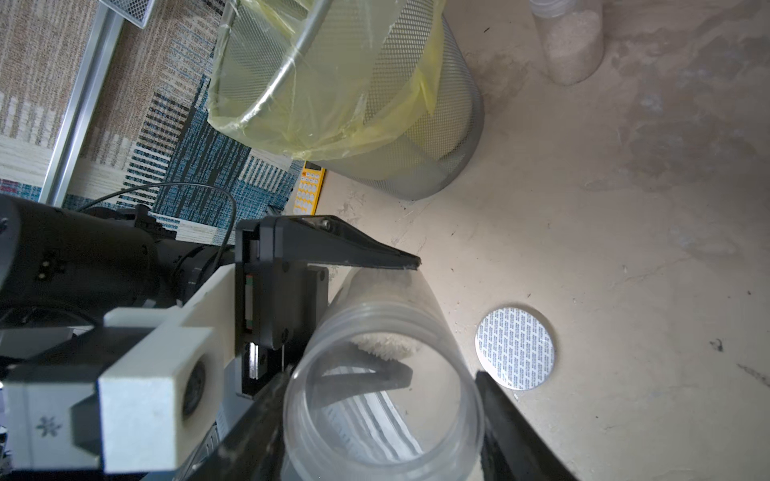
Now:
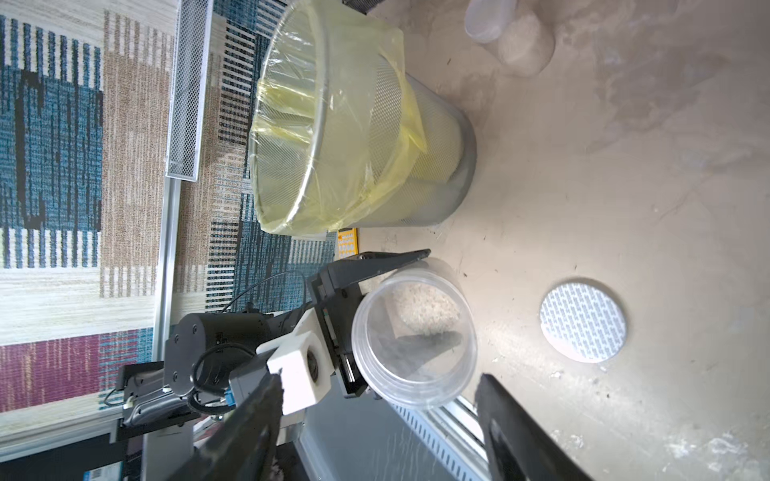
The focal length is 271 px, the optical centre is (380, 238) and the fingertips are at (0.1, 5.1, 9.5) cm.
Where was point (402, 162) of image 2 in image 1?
[402, 112]
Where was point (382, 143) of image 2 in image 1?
[388, 79]
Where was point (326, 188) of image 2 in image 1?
[302, 101]
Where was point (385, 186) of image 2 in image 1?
[373, 133]
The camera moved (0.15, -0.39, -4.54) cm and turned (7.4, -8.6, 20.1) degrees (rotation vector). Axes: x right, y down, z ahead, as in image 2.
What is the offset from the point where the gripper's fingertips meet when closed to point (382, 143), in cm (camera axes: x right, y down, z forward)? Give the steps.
Match in image 1: (388, 79)
Lens distortion: small
Corrected for the turn = (388, 79) rotated by (-7.4, 8.6, -20.1) degrees = (380, 122)
Disparity in y = 122 − 143 = -21 px
Pixels from centre = 122 − 238 = -116 px
Depth = (focal length × move down − pixels from centre × move ahead) ÷ disparity = (271 × (-0.39) − (-116) × (-4.54)) ÷ (-21) = (-105.69 − 526.64) ÷ (-21) = -632.33 ÷ (-21) = 30.1 cm
Right of the camera ≈ 0.2 cm
Down from the camera ≈ -9.8 cm
From the fingertips = (right, down, depth) − fingertips = (0.2, -9.8, 30.1) − (0.1, 5.1, 9.5) = (0.1, -14.9, 20.6) cm
Between the fingers? no
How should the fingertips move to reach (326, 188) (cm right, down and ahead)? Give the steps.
Match in image 1: (302, 101)
Lens distortion: small, but non-square pixels can throw off triangulation
Depth ≈ 28.0 cm
Right of the camera ≈ -5.6 cm
Down from the camera ≈ -4.7 cm
From the fingertips = (right, down, depth) − fingertips = (-5.6, -4.7, 28.0) − (0.1, 5.1, 9.5) = (-5.7, -9.8, 18.5) cm
Between the fingers? no
